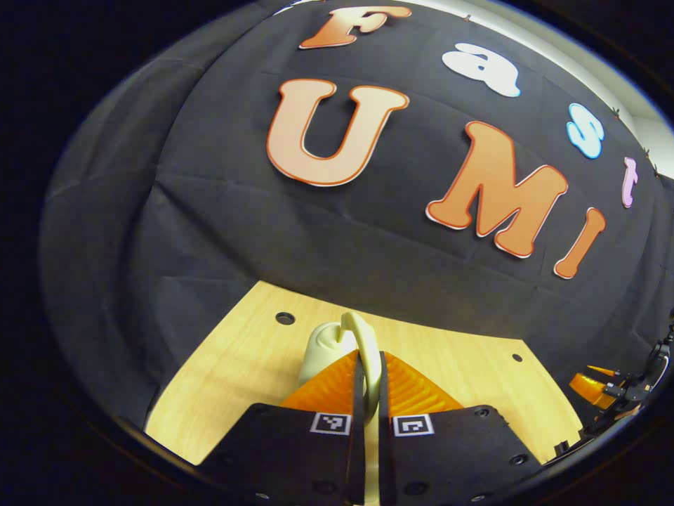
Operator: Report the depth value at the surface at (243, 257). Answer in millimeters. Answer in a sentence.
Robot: In camera coordinates, the surface at (243, 257) has a depth of 718 mm.
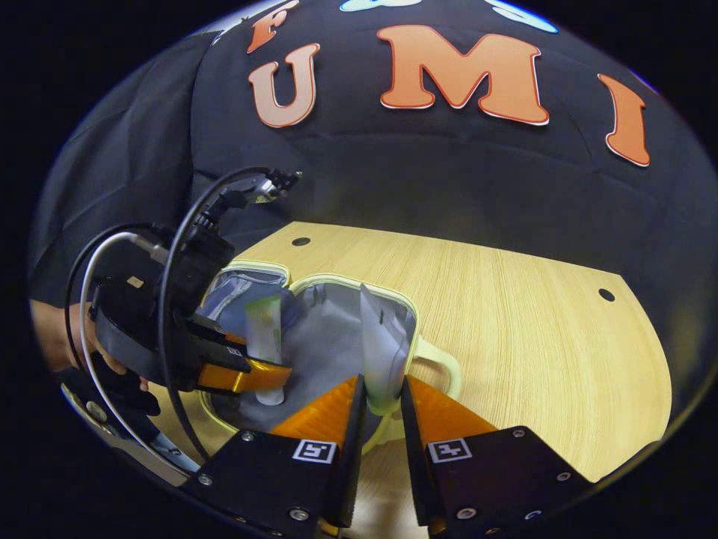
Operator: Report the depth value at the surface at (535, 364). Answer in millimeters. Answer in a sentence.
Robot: In camera coordinates, the surface at (535, 364) has a depth of 258 mm.
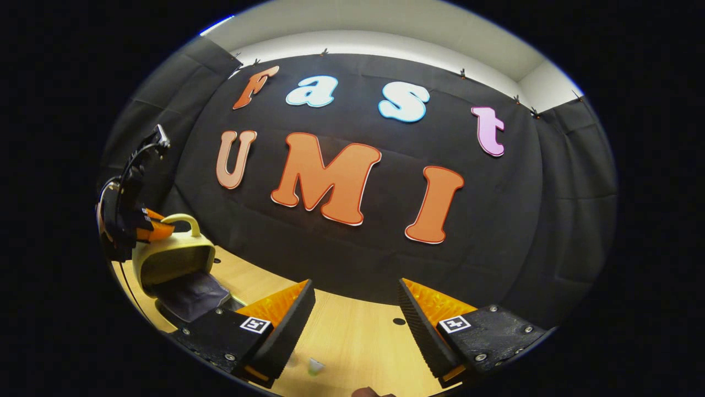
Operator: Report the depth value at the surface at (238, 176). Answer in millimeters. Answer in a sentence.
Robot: In camera coordinates, the surface at (238, 176) has a depth of 630 mm.
